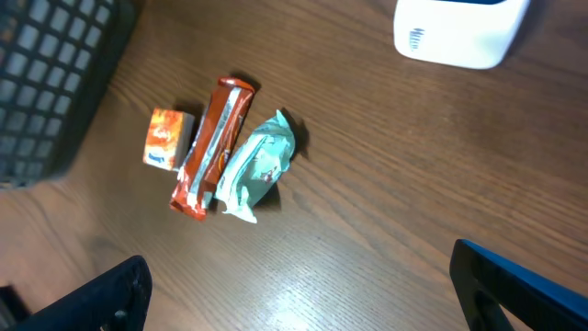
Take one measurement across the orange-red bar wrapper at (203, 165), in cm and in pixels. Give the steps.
True size ≈ 16.9 cm
Endpoints: (184, 213), (238, 80)
Apparent size = √((238 - 184)² + (213 - 80)²) = 144 px
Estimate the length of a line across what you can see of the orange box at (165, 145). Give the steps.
True size ≈ 7.2 cm
Endpoints: (161, 167), (174, 110)
Apparent size = √((174 - 161)² + (167 - 110)²) = 58 px
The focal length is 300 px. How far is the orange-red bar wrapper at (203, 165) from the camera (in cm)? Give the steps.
Distance from the camera = focal length · true size / apparent size = 300 · 16.9 / 144 = 35.2 cm
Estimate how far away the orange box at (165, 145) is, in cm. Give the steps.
Distance from the camera = focal length · true size / apparent size = 300 · 7.2 / 58 = 37.2 cm
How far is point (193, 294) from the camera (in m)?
0.360
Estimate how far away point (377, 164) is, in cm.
29.2
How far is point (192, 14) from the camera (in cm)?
41.9
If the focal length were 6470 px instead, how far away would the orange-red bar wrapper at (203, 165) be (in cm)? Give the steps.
Distance from the camera = focal length · true size / apparent size = 6470 · 16.9 / 144 = 759.3 cm
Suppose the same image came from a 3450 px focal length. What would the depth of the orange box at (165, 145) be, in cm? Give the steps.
Distance from the camera = focal length · true size / apparent size = 3450 · 7.2 / 58 = 428.3 cm
